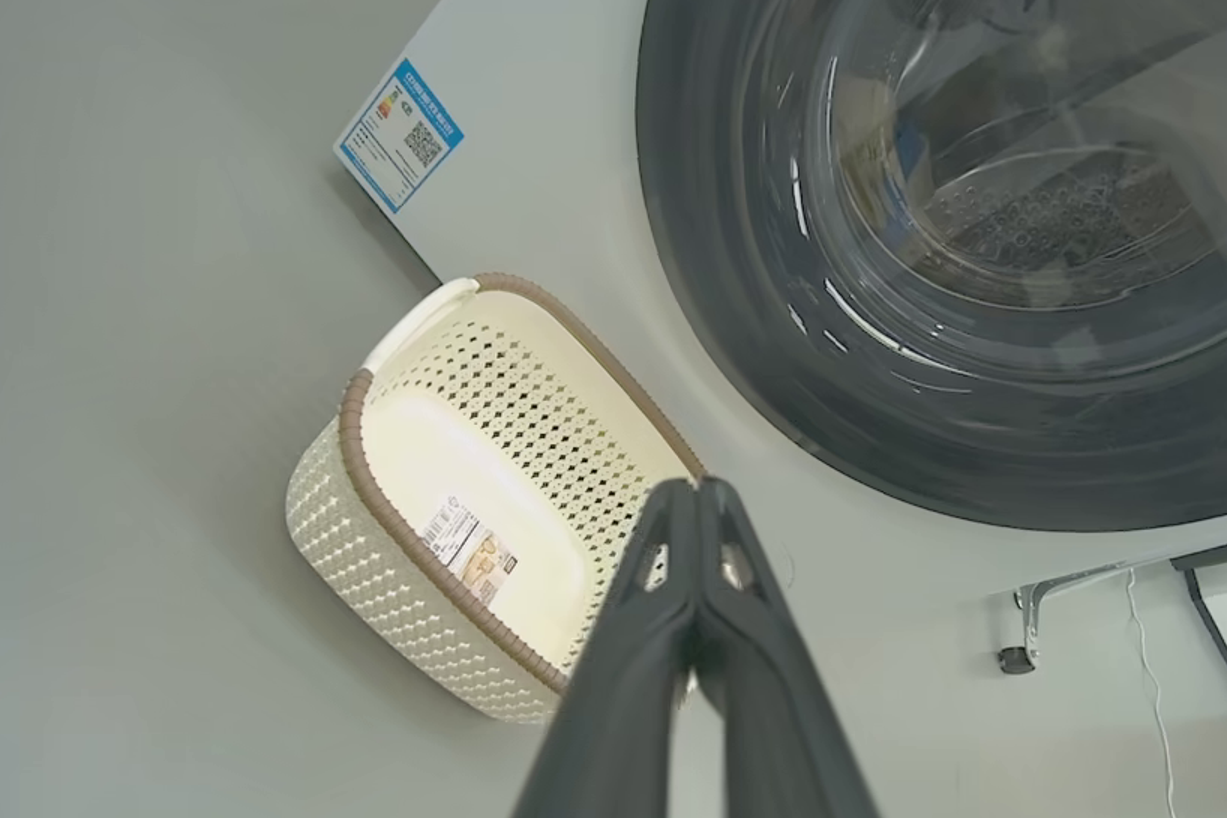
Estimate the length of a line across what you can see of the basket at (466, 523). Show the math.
Actual size ≈ 25.0 cm
Edge pixels: (389, 642), (590, 333)
Apparent size = √((590 - 389)² + (642 - 333)²) = 369 px
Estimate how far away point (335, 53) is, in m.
0.689
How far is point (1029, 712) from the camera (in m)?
1.312
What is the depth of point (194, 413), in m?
0.466
